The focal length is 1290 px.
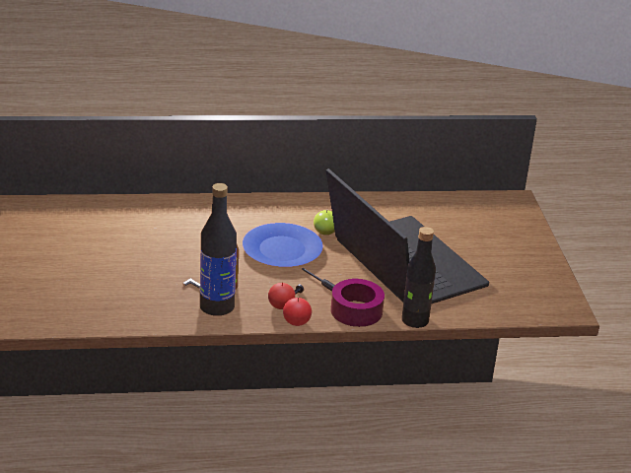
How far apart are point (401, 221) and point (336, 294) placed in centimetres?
40.9

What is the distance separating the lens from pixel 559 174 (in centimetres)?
484.6

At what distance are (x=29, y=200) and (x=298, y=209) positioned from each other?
655 mm

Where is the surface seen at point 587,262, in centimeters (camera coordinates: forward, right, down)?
(434.9, 91.2, 8.8)

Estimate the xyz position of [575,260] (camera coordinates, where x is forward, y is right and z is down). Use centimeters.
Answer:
(435.5, 87.4, 8.1)

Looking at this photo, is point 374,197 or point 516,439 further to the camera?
point 516,439

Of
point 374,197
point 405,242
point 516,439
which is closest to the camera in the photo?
point 405,242

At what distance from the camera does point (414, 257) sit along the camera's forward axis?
2.73 meters

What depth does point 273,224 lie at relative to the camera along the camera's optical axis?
10.140ft

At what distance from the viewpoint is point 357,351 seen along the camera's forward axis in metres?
3.66

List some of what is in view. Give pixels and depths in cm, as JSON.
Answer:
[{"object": "laptop", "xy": [391, 245], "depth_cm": 279.7}]

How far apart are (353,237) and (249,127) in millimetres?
449

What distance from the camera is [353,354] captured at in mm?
3660

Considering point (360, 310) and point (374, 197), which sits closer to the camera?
point (360, 310)

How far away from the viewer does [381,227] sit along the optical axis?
2807mm

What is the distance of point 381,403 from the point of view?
3.67m

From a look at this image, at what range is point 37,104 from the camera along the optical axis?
5.07 meters

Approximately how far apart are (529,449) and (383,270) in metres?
0.92
